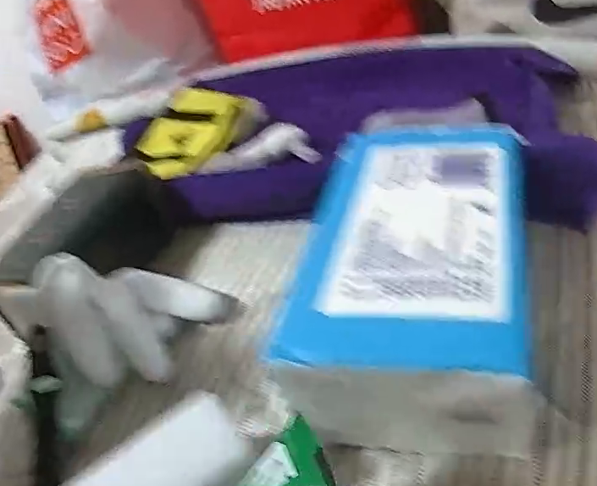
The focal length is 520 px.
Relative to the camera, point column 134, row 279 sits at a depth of 28.7 centimeters.
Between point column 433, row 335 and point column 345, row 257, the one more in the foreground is point column 433, row 335.
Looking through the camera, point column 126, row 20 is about 55.3 centimeters away.
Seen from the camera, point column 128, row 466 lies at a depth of 16.4 centimeters.
